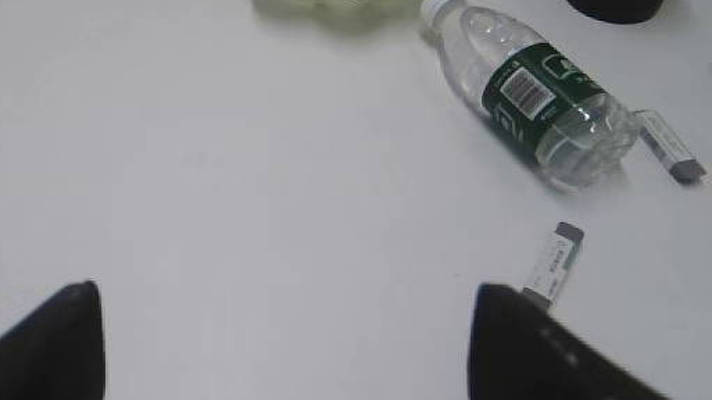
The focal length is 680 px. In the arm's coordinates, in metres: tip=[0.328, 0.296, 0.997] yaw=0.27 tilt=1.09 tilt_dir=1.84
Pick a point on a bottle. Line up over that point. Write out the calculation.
Bottle: at (507, 72)
Spot straight below the gripper: below the picture
Offset right in the picture ≈ 0.151 m
Offset up in the picture ≈ 0.277 m
Picture right, in the arm's axes = (cos(yaw), sin(yaw)) = (cos(0.27), sin(0.27)) = (0.964, 0.267)
Picture up, in the arm's axes = (-sin(yaw), cos(yaw)) = (-0.267, 0.964)
Move = offset right * picture right + offset up * picture up = 0.151 * (0.964, 0.267) + 0.277 * (-0.267, 0.964) = (0.072, 0.307) m
Target = tip + move = (0.328, 0.296) + (0.072, 0.307) = (0.400, 0.603) m
Distance to move = sqrt(0.072^2 + 0.307^2) = 0.315 m
Already lined up (within 0.02 m)? 0.315 >= 0.02, so no
